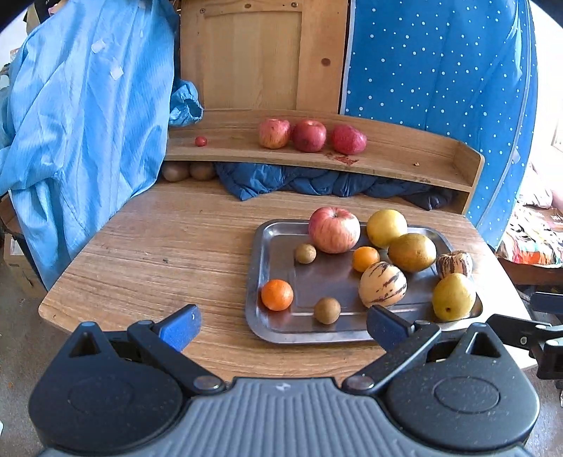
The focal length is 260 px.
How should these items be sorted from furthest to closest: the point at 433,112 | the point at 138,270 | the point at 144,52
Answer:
the point at 433,112 → the point at 144,52 → the point at 138,270

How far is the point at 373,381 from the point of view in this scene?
0.061 m

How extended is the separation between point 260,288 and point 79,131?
1.212ft

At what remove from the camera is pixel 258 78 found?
46.3 centimetres

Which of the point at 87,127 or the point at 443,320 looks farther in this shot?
the point at 87,127

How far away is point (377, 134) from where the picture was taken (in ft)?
1.602

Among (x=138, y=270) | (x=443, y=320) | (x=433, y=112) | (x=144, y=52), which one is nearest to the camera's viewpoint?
(x=443, y=320)

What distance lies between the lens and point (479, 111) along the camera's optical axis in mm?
397

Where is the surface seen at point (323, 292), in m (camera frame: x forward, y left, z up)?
(0.297, -0.047, -0.056)

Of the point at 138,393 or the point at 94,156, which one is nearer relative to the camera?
the point at 138,393

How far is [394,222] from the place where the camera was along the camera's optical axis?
0.336 meters

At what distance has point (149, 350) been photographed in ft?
0.238

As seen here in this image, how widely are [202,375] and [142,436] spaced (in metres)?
0.028

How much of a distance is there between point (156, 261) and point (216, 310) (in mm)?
121

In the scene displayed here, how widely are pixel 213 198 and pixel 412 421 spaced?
457 mm

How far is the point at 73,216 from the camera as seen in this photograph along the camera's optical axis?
0.328m

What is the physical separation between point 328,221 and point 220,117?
35.8 cm

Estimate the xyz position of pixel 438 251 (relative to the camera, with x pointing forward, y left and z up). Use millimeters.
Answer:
(362, -246, -12)

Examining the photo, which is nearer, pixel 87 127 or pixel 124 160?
pixel 87 127

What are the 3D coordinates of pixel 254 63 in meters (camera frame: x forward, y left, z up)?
(0.442, 0.060, 0.374)

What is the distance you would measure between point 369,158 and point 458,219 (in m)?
0.226

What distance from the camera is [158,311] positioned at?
0.852 ft

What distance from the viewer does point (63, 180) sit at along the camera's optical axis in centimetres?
29.0
